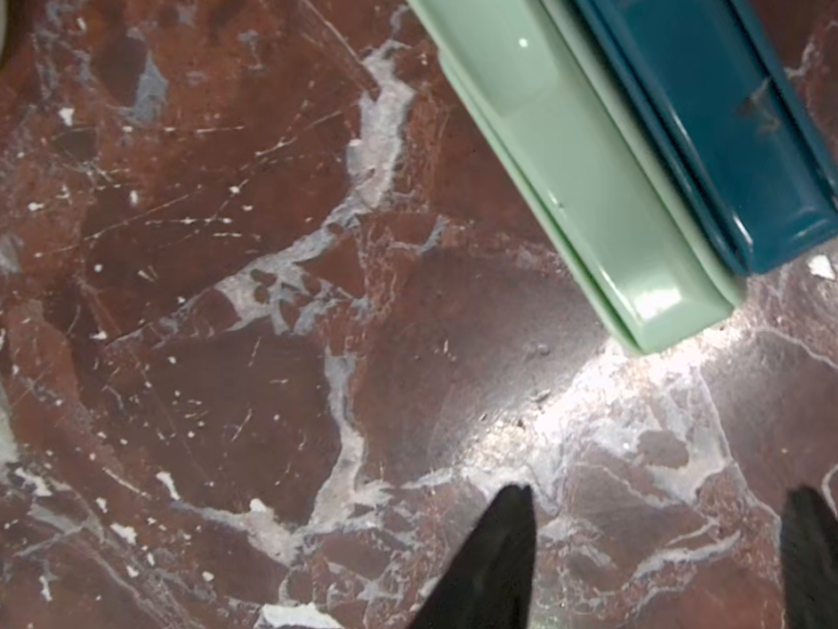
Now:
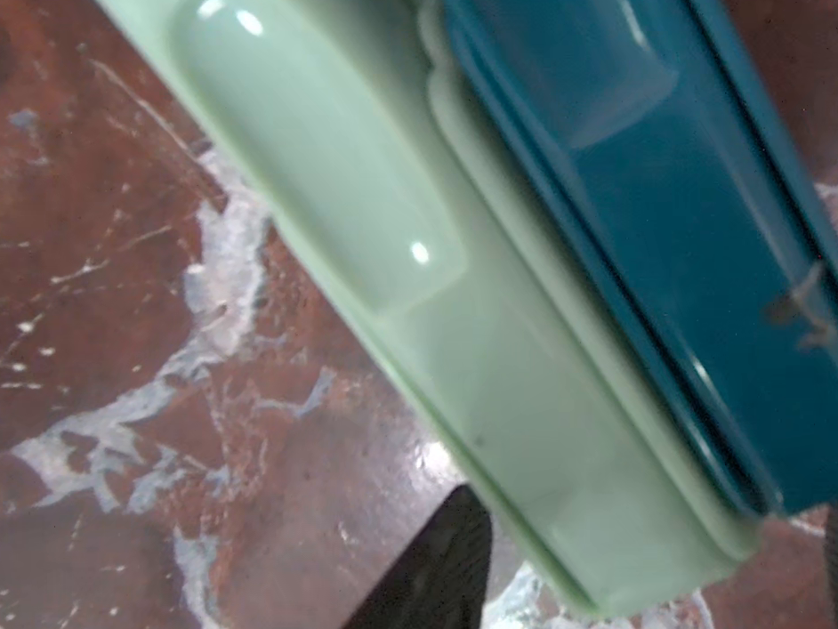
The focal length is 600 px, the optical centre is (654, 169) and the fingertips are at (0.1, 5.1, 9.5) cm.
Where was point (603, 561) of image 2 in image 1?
[644, 298]
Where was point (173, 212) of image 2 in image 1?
[343, 101]
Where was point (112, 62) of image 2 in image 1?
out of view
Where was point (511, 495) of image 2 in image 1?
[578, 247]
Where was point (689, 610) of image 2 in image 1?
[702, 410]
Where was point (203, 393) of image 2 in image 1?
[353, 238]
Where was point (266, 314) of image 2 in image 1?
[401, 175]
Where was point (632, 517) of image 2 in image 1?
[660, 269]
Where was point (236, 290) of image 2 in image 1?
[382, 157]
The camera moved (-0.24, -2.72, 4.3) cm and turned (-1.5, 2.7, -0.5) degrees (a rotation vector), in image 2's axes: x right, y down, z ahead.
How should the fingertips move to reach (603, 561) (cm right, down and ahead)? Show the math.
In image 1: (644, 298)
Lens distortion: small
With the camera's turn undone = (644, 298) rotated by (1.5, -2.7, 0.5) degrees = (615, 282)
Shift in y = 282 - 561 = -279 px
Pixels from centre = 282 - 169 = 113 px
Depth = (focal length * move down - pixels from centre * move ahead) / shift = (600 * (-2.72) - 113 * 4.3) / (-279) = (-1632 - 485.9) / (-279) = -2117.9 / (-279) = 7.6 cm
Right of the camera ~ -0.6 cm
Down from the camera ~ 4.6 cm
Offset = (right, down, depth) - fingertips = (-0.6, 4.6, 7.6) - (0.1, 5.1, 9.5) = (-0.7, -0.5, -1.9) cm
Between the fingers? maybe
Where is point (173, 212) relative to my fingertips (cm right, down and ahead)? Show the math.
In image 1: (343, 101)
Lens distortion: small
With the camera's turn undone = (343, 101) rotated by (1.5, -2.7, 0.5) degrees = (306, 80)
Shift in x = 306 - 173 = 133 px
Pixels from centre = 306 - 654 = -348 px
Depth = (focal length * move right - pixels from centre * move ahead) / shift = (600 * (-0.24) - (-348) * 4.3) / 133 = (-144 - (-1496.4)) / 133 = 1352.4 / 133 = 10.2 cm
Right of the camera = (x - centre x) * depth / focal length = (173 - 654) * 10.2 / 600 = -8.2 cm
Down from the camera = (y - centre y) * depth / focal length = (212 - 169) * 10.2 / 600 = 0.7 cm
Offset = (right, down, depth) - fingertips = (-8.2, 0.7, 10.2) - (0.1, 5.1, 9.5) = (-8.3, -4.4, 0.7) cm
Between the fingers? no
